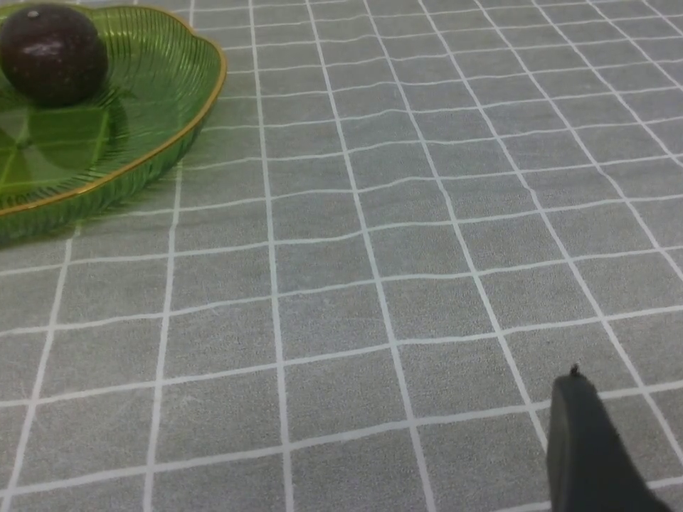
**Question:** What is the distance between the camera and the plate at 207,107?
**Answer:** 14.0 in

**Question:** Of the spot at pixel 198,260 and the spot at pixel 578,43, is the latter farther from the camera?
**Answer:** yes

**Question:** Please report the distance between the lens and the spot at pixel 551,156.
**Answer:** 15.0 in

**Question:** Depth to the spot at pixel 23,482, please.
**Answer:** 9.5 in

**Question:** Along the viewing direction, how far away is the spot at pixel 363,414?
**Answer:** 10.0 in

